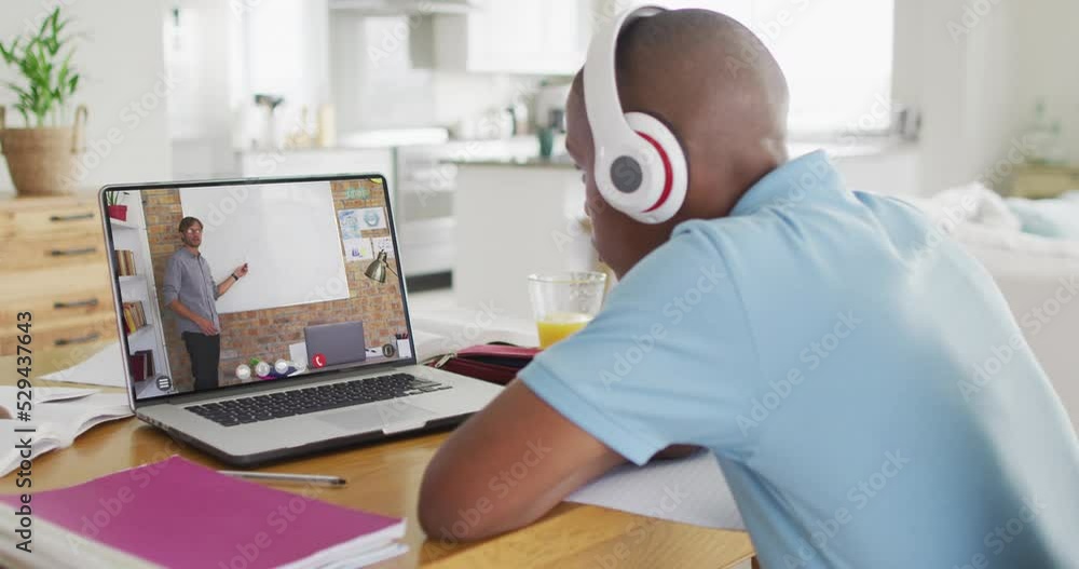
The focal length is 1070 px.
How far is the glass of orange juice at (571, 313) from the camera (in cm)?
137.1
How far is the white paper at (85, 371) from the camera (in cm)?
137.1
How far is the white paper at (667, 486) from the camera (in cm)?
96.2
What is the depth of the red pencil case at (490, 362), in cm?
133.1
